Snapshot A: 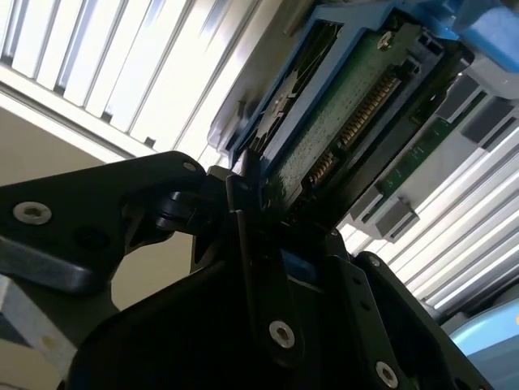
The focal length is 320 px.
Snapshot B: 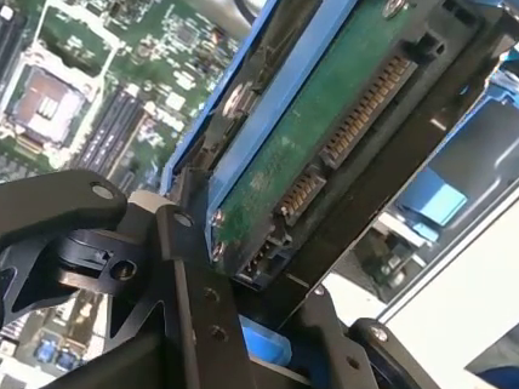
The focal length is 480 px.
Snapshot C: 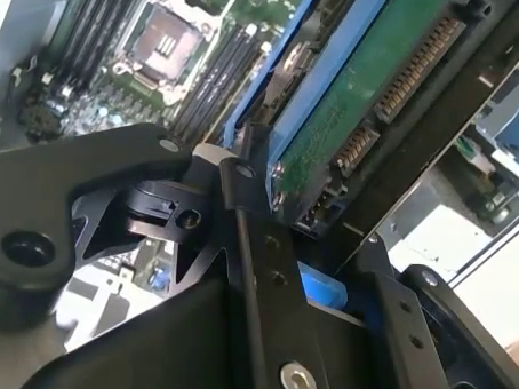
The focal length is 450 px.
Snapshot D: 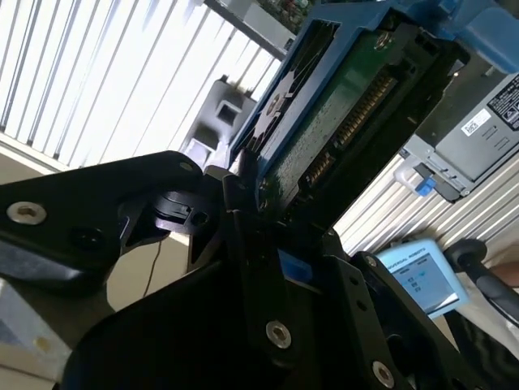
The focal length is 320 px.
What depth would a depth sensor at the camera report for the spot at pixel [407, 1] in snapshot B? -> about 101mm
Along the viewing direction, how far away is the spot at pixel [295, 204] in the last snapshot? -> about 111mm
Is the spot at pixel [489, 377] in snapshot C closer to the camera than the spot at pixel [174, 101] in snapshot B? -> yep
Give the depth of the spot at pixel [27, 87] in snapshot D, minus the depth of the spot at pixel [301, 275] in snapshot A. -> 355mm
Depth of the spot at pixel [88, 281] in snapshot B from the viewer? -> about 102mm
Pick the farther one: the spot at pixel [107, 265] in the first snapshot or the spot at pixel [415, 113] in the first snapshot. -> the spot at pixel [415, 113] in the first snapshot
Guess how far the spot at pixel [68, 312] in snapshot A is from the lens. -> about 62mm
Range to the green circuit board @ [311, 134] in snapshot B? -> about 111mm
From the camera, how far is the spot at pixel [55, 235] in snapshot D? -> about 66mm
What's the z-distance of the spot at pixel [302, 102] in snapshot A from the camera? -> about 137mm
